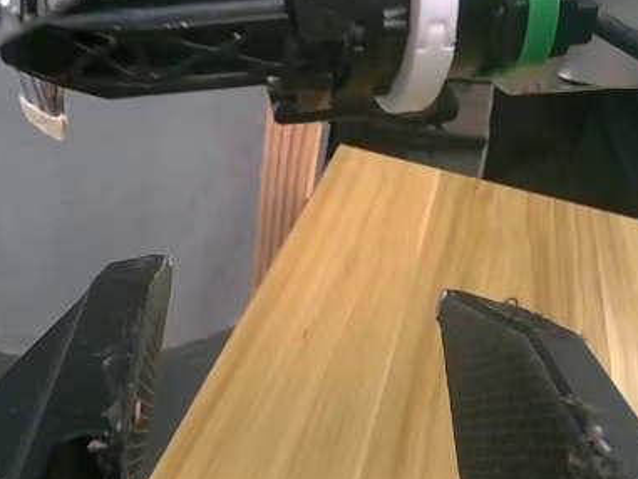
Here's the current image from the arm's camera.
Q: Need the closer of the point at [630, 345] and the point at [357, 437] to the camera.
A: The point at [357, 437]
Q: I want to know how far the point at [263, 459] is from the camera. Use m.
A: 0.354 metres
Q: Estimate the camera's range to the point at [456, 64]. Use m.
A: 0.167 metres
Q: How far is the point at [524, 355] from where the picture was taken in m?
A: 0.079 metres
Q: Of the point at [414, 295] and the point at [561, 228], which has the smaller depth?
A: The point at [414, 295]
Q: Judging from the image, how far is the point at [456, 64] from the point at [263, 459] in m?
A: 0.256 metres
